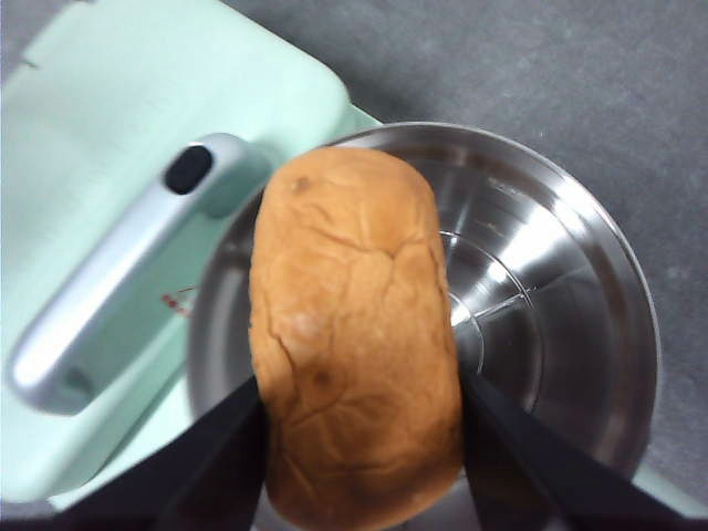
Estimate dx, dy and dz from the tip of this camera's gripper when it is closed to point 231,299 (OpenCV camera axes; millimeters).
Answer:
(-49, -17, 60)

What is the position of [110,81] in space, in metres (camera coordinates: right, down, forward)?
(-0.131, -0.095, 0.260)

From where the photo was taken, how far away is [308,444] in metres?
0.095

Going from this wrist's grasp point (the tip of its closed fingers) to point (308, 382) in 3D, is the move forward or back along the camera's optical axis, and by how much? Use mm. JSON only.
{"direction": "back", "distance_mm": 26}

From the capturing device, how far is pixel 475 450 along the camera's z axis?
0.330 feet

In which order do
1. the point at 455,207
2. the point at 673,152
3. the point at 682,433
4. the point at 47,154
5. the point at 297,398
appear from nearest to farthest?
the point at 297,398 → the point at 455,207 → the point at 47,154 → the point at 682,433 → the point at 673,152

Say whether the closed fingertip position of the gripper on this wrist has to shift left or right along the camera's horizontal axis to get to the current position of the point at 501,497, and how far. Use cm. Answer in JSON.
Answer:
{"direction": "right", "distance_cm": 2.3}

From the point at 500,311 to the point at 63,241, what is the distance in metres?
0.204

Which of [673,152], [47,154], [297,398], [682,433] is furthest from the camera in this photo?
[673,152]

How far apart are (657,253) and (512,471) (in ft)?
0.879

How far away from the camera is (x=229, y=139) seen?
21.0cm

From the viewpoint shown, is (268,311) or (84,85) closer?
(268,311)

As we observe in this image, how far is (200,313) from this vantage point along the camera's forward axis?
0.570 feet

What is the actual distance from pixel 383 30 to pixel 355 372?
316mm

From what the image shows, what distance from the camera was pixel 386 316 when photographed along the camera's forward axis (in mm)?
101

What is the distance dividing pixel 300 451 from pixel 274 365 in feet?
0.056

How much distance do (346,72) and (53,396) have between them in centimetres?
26.2

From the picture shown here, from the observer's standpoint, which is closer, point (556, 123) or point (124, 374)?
point (124, 374)

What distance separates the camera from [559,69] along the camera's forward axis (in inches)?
13.06

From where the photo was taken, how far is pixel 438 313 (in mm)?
103

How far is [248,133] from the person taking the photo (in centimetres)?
24.2

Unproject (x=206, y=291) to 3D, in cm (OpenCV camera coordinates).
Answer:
(-5.4, 1.0, 17.3)

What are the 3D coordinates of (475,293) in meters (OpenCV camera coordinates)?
(0.046, 0.012, 0.205)

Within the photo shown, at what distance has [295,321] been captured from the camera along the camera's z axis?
10.1 cm

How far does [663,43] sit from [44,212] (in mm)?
382

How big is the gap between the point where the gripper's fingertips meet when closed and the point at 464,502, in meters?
0.079

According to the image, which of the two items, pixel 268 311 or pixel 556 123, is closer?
pixel 268 311
